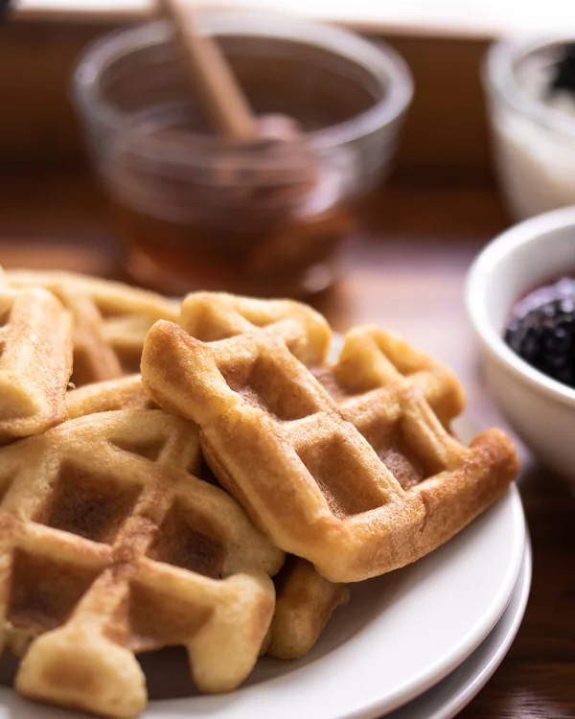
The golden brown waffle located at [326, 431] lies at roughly 37 centimeters from the camera.
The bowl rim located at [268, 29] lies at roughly 55 centimeters from the camera.
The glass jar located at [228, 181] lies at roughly 48 centimeters from the camera.
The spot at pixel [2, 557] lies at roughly 35 centimeters from the camera.
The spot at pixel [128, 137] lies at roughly 49 centimeters from the camera.
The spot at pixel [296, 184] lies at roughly 49 centimeters from the camera.
